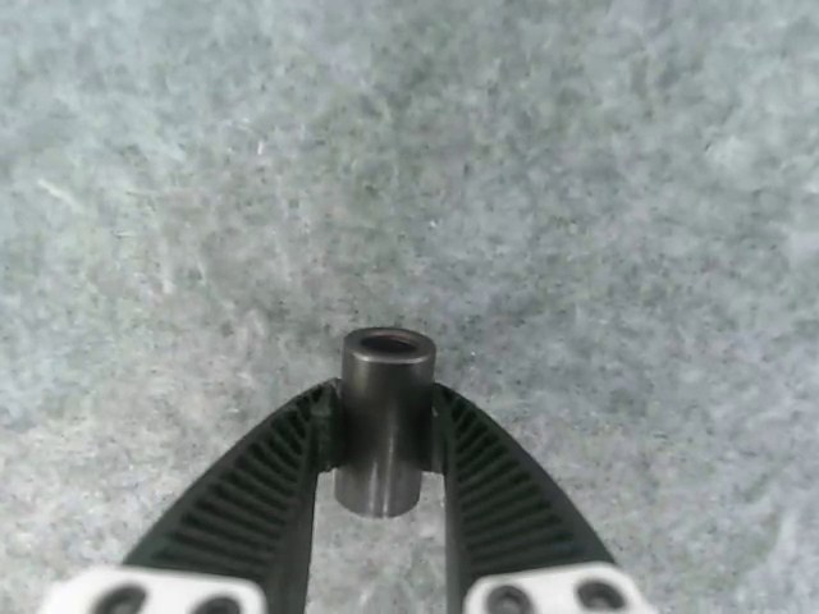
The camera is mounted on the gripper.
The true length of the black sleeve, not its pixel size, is 3.8 cm.
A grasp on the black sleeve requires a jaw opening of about 1.8 cm.
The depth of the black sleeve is 11.3 cm.
